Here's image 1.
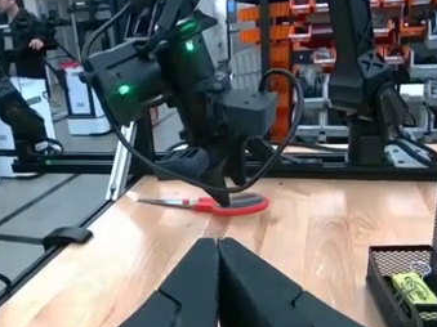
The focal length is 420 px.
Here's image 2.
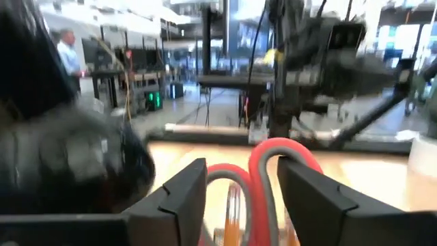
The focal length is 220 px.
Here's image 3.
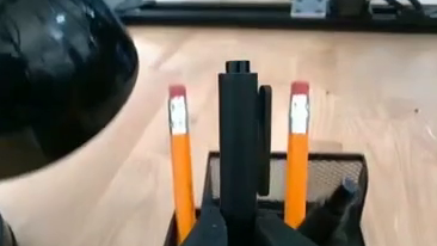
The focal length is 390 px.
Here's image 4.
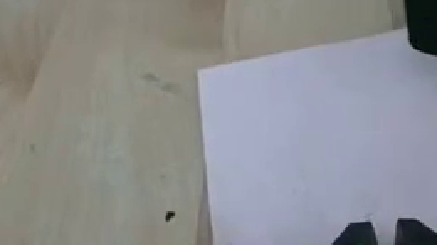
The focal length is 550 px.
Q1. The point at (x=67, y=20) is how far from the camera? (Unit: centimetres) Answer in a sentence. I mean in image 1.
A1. The point at (x=67, y=20) lies at roughly 358.8 cm from the camera.

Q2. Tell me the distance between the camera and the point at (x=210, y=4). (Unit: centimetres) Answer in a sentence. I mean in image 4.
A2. Measured from the camera, the point at (x=210, y=4) is 12.5 cm away.

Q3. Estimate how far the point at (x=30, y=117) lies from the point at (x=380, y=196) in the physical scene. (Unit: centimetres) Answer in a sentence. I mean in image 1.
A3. Measured point to point, the point at (x=380, y=196) and the point at (x=30, y=117) are 59.8 cm apart.

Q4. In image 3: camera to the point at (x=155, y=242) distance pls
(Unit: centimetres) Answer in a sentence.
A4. The point at (x=155, y=242) has a depth from the camera of 26.5 cm.

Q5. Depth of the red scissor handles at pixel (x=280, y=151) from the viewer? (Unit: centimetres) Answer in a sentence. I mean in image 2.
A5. From where the picture was taken, the red scissor handles at pixel (x=280, y=151) are about 11.4 cm away.

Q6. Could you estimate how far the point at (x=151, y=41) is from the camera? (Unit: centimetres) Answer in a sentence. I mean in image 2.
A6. The point at (x=151, y=41) is at a depth of 466.7 cm.

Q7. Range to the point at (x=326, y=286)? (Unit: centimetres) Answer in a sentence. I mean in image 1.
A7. The camera is separated from the point at (x=326, y=286) by 39.4 cm.

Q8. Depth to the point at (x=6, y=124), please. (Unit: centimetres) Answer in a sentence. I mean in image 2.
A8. Relative to the camera, the point at (x=6, y=124) sits at a depth of 11.7 cm.

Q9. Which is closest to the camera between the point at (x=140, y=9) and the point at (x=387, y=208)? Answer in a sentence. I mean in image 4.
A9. The nearer to the camera, of the point at (x=140, y=9) and the point at (x=387, y=208), is the point at (x=387, y=208).

